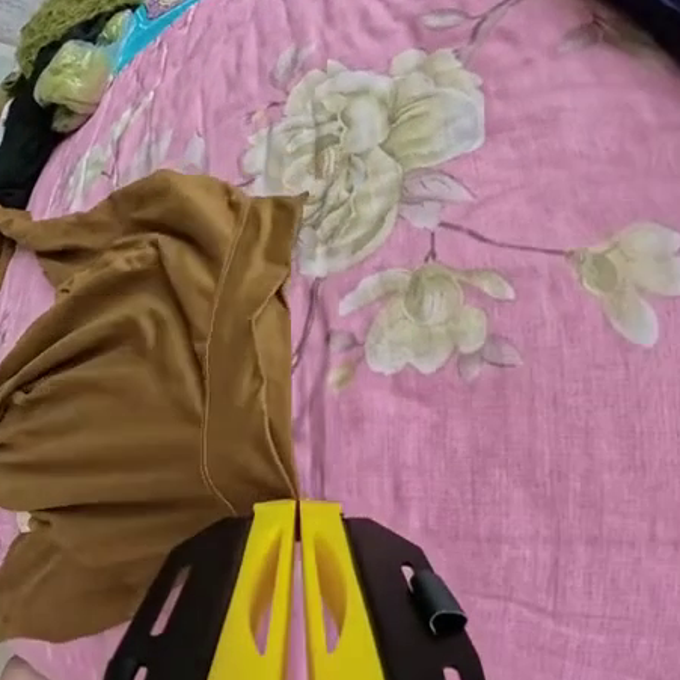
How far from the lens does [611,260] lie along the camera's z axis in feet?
0.631

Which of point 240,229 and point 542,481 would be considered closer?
point 542,481

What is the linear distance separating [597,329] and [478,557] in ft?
0.397

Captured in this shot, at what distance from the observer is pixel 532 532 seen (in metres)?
0.168

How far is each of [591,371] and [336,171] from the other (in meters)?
0.217

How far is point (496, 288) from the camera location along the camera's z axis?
0.216m

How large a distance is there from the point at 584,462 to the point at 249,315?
21.7 cm

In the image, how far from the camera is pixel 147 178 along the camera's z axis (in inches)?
15.46

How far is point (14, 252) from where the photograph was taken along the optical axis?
649 millimetres

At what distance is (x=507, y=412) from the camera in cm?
19.3

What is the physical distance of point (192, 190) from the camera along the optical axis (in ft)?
1.164

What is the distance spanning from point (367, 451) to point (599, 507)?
0.122 m

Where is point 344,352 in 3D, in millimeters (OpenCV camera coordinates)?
(3, 7, 253)

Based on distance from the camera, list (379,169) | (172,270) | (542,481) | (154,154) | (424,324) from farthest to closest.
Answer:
1. (154,154)
2. (172,270)
3. (379,169)
4. (424,324)
5. (542,481)

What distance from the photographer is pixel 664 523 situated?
14.1cm

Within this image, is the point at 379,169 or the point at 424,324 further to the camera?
the point at 379,169

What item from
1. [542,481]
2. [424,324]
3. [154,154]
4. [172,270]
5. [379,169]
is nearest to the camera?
[542,481]

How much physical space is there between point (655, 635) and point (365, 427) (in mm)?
180

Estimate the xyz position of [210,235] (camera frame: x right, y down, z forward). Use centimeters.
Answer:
(-9.9, -8.7, 33.5)

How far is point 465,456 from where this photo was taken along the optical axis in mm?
197

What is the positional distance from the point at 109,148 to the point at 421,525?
1.995 feet

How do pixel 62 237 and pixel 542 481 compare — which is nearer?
pixel 542 481

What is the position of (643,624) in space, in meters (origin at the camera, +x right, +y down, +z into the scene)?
(0.140, 0.106, 0.129)
